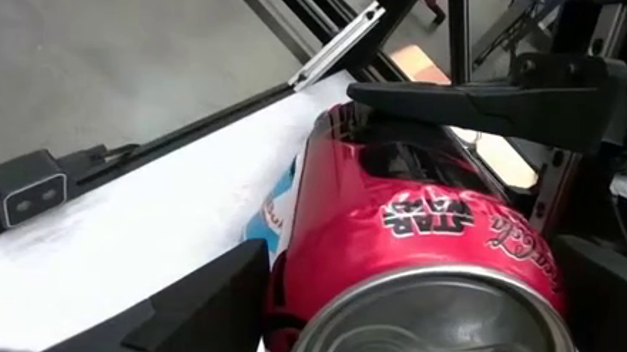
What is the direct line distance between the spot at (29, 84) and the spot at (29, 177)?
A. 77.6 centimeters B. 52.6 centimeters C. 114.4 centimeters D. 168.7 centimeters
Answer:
C. 114.4 centimeters
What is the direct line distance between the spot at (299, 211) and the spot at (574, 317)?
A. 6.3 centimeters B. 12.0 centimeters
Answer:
A. 6.3 centimeters
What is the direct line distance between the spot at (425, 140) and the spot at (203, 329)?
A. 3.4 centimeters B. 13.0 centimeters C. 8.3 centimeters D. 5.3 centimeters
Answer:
C. 8.3 centimeters
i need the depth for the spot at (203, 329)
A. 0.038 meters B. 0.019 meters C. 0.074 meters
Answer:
C. 0.074 meters
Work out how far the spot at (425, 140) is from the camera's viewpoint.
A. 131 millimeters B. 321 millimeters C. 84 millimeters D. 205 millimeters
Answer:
A. 131 millimeters
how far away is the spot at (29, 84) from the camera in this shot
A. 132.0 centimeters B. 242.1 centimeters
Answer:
A. 132.0 centimeters
